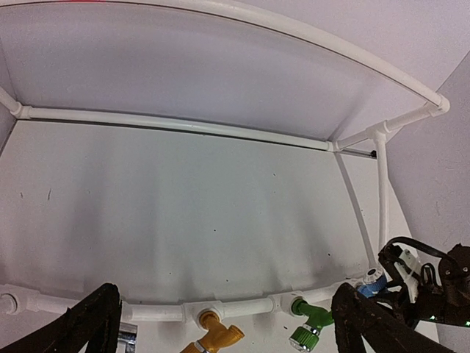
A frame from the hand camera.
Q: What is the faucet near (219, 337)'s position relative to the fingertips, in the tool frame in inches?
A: Left: 0.4 in; down: 7.4 in; forward: 3.0 in.
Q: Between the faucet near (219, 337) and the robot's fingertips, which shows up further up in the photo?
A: The robot's fingertips.
